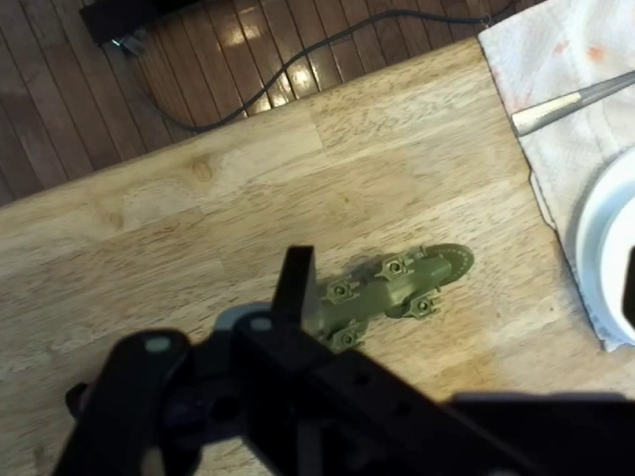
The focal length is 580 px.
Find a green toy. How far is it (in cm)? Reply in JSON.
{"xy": [393, 290], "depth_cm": 38.3}
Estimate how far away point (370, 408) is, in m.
0.085
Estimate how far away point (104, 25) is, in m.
1.213
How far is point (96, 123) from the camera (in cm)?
129.5
